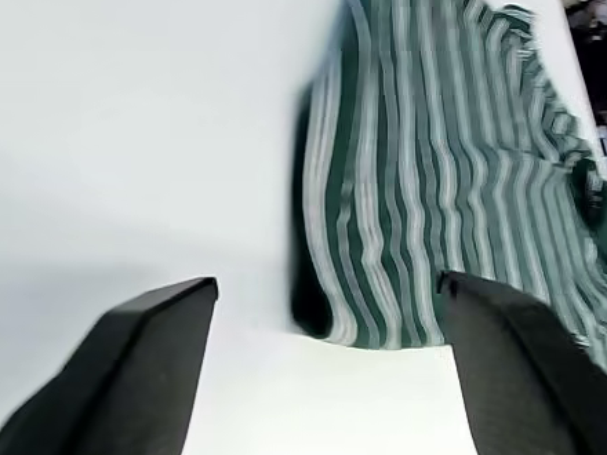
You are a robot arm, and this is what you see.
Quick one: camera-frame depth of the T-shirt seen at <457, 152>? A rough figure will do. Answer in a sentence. I'd estimate 10 in.
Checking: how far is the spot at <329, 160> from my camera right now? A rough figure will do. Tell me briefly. About 7 in from the camera.
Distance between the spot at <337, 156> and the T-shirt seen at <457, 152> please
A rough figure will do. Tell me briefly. About 5 in, straight-line.
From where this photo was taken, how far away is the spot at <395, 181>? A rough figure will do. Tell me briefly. Around 8 in.
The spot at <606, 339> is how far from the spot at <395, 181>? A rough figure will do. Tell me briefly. Approximately 12 in.
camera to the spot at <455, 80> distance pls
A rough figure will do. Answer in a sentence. The camera is 11 in from the spot at <455, 80>.
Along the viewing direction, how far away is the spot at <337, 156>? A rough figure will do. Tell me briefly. Roughly 7 in from the viewpoint.
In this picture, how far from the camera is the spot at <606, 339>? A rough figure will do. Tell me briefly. Looks like 14 in.
